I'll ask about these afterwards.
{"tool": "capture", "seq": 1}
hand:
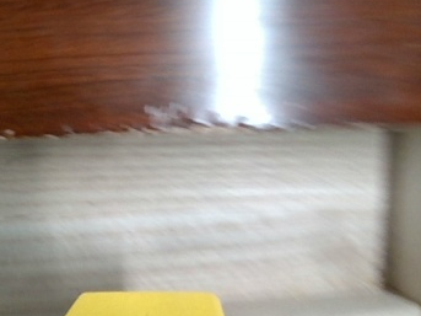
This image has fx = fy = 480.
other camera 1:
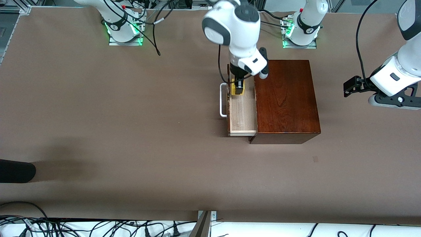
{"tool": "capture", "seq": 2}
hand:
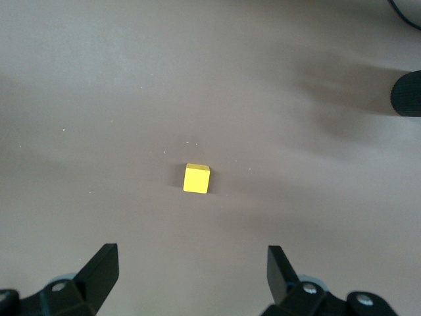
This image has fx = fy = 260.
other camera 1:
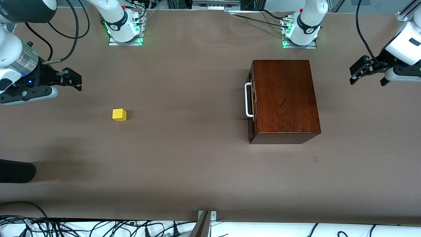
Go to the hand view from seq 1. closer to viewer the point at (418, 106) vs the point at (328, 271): The point at (418, 106)
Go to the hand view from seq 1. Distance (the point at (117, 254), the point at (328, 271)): 13.0 cm
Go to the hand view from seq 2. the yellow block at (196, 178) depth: 52.9 cm
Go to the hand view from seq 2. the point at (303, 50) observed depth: 53.2 cm
